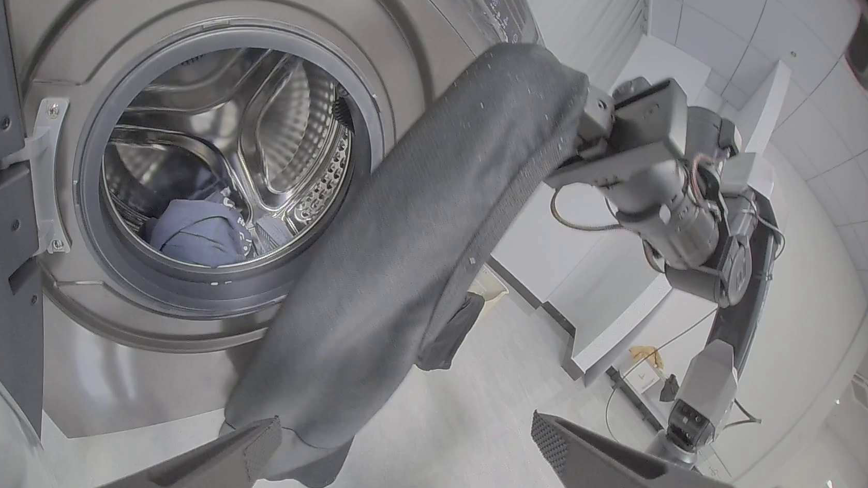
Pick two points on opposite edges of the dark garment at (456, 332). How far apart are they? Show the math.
Real size ≈ 26.2 cm
Edge pixels: (426, 370), (484, 298)
Size in pixels = √((484 - 426)² + (370 - 298)²) = 92 px
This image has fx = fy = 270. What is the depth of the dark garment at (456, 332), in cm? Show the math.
Depth = focal length × real size / size in pixels = 270 × 26.2 / 92 = 76.9 cm
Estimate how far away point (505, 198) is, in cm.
12.6
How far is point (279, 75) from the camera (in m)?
0.369
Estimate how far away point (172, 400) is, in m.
0.338
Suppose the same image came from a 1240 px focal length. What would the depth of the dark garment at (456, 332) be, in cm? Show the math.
Depth = focal length × real size / size in pixels = 1240 × 26.2 / 92 = 353.1 cm
